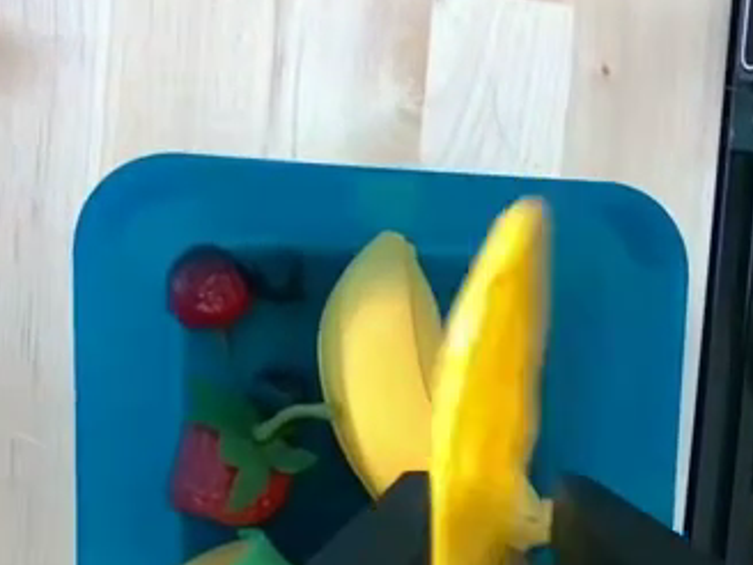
From the viewpoint of someone looking back toward the camera, is the teal tupperware seen at (x=616, y=283) on their left or right?
left
Suppose the image is mirrored across its horizontal midline. Is the strawberry seen at (x=226, y=471) then left or right of centre?
left
A graduated filter darkens the photo progressively toward its top edge. Which of the yellow banana seen at (x=370, y=375) or the strawberry seen at (x=226, y=471) gets darkened more?
the yellow banana
After rotating the photo 90 degrees clockwise, is the red ball seen at (x=212, y=290) lower or higher than the yellow banana seen at (x=370, y=375)?
higher
If the wrist camera were aimed at the yellow banana seen at (x=370, y=375), which way should it pan to aim at the red ball seen at (x=212, y=290), left or right?
left
Should I tell a person facing the camera to turn to their left from the strawberry seen at (x=226, y=471) to find the teal tupperware seen at (x=616, y=283)?
yes
